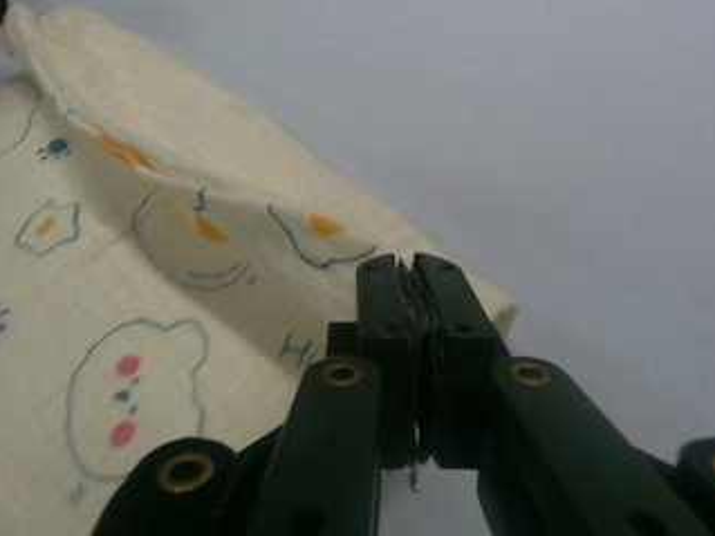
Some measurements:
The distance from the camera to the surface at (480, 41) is 25.9 cm.
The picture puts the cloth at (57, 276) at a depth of 19.4 cm.
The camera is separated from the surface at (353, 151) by 22.3 cm.
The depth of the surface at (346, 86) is 24.9 cm.
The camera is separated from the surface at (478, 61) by 24.9 cm.
